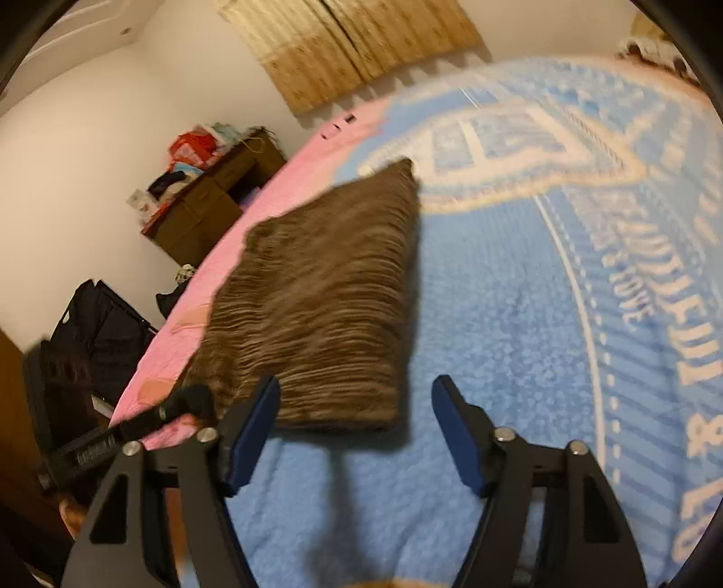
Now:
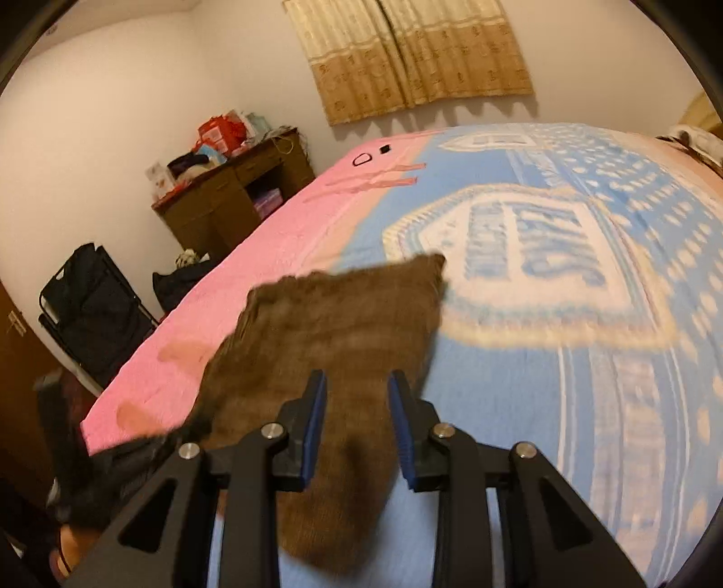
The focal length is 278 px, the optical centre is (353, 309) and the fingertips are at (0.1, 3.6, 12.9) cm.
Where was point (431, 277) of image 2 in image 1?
[403, 171]
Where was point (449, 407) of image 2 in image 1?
[446, 257]
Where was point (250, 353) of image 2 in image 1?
[253, 274]
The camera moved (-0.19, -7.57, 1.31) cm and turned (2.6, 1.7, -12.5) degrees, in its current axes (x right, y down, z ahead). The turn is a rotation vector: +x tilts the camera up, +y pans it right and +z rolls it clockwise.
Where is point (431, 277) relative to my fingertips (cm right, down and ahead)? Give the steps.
In image 1: (403, 171)
Lens distortion: too large to triangulate
Depth by eye ≈ 22.6 cm
Right of the camera ≈ 6.6 cm
Down from the camera ≈ -2.7 cm
Offset = (right, down, depth) - fingertips = (6.6, -2.7, 22.6) - (0.1, 3.6, 12.9) = (6.5, -6.3, 9.7) cm
Between the fingers? no
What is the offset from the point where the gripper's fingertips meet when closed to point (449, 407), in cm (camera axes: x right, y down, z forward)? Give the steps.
In image 1: (446, 257)
Lens distortion: too large to triangulate
Depth by eye ≈ 16.5 cm
Right of the camera ≈ 6.3 cm
Down from the camera ≈ 6.3 cm
Offset = (right, down, depth) - fingertips = (6.3, 6.3, 16.5) - (0.1, 3.6, 12.9) = (6.2, 2.7, 3.6) cm
Between the fingers? no
